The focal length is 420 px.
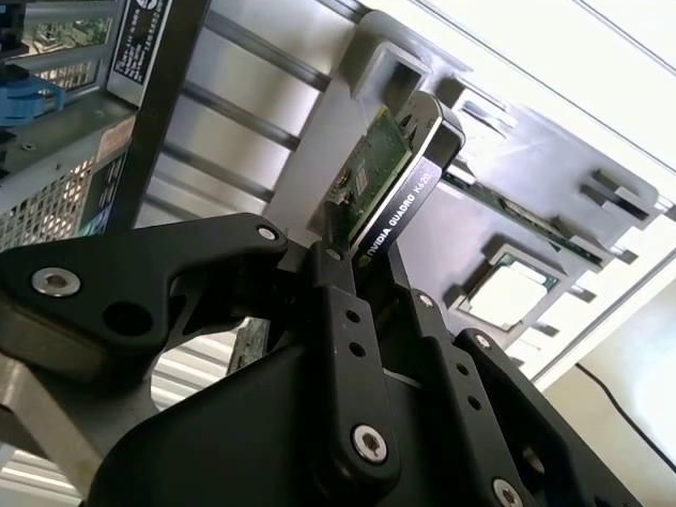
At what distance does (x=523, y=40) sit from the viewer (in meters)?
0.225

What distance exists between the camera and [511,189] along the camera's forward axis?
263mm

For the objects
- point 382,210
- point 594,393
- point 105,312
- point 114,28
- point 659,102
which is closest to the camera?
point 105,312

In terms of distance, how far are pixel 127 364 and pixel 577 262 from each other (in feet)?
0.987

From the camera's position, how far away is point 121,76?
217mm

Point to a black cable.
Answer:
[640,430]

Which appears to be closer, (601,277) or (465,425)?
(465,425)

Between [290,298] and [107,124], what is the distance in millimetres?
149

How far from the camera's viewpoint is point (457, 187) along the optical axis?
9.24 inches

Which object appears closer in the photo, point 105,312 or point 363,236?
point 105,312

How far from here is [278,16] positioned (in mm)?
219

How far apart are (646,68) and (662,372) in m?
1.832

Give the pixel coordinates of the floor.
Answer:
(639,467)

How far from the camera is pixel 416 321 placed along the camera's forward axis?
0.356 ft

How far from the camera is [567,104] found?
0.794 feet

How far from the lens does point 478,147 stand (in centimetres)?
24.9

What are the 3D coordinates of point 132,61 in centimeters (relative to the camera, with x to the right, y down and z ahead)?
(-10.5, -9.8, 21.3)

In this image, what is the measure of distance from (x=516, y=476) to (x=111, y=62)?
244 millimetres

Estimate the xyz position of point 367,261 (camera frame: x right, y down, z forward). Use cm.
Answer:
(0.9, 0.3, 13.5)
